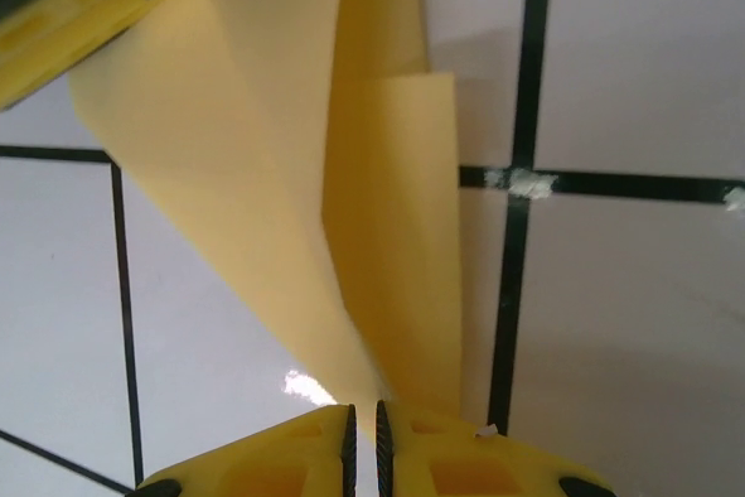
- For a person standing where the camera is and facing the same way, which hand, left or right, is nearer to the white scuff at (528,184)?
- right
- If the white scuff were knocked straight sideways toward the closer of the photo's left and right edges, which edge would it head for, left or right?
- right
